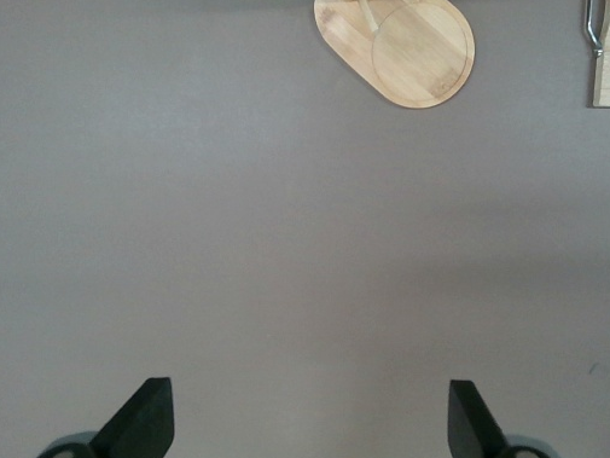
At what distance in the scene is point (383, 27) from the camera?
57.7 centimetres

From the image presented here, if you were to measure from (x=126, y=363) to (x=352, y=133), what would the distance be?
0.462m

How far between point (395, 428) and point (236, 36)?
58.5 cm

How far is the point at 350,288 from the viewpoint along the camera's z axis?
64.6 centimetres

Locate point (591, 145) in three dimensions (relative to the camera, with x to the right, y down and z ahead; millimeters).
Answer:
(373, -109, 582)

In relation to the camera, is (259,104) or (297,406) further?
(297,406)

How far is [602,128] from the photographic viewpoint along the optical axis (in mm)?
577

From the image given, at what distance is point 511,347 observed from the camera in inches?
25.03

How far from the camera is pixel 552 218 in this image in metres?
0.602

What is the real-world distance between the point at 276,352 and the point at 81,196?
345 millimetres

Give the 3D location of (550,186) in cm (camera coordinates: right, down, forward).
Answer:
(32.5, -5.6, 59.6)

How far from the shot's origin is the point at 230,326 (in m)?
0.674

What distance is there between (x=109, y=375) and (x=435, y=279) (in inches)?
19.40

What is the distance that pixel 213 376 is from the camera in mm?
689

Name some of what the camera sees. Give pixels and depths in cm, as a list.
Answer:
- rack [396,32]: 57.6 cm

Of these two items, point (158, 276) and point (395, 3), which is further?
point (158, 276)

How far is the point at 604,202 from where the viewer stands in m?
0.591

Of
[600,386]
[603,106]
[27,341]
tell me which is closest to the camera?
[603,106]
